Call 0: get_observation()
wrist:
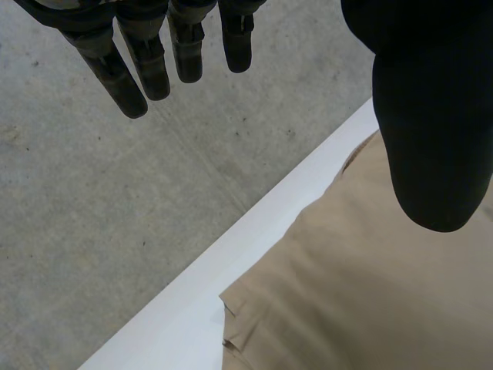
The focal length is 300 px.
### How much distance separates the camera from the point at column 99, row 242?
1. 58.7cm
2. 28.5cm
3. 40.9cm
1

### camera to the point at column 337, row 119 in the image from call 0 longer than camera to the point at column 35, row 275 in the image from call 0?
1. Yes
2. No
1

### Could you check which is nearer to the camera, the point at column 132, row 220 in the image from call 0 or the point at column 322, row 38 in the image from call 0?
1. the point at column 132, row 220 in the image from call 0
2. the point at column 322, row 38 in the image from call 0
1

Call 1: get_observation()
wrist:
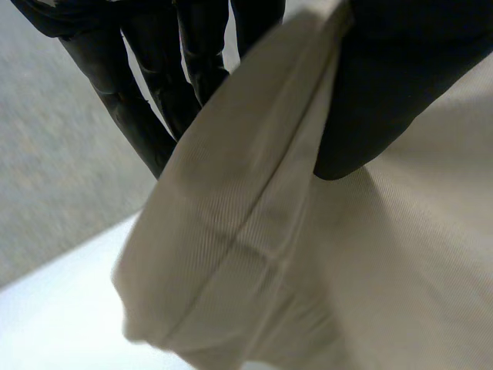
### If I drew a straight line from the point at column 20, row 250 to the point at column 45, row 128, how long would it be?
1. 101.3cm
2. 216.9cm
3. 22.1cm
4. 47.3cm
3

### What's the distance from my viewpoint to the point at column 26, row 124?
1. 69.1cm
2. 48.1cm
2

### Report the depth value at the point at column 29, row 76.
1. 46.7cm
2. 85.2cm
1

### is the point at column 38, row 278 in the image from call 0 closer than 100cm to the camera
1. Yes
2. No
1

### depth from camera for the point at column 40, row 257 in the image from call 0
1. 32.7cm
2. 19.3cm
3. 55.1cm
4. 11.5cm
3

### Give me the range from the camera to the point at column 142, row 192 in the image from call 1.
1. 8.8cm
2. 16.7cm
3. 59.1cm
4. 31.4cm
3

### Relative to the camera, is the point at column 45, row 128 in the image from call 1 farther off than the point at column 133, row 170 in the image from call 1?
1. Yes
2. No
2

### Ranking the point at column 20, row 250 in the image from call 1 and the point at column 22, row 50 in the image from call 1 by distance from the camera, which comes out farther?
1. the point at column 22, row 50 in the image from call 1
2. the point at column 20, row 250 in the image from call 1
2

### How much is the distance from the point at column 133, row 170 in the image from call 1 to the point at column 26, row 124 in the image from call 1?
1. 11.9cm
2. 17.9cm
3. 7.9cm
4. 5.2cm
2

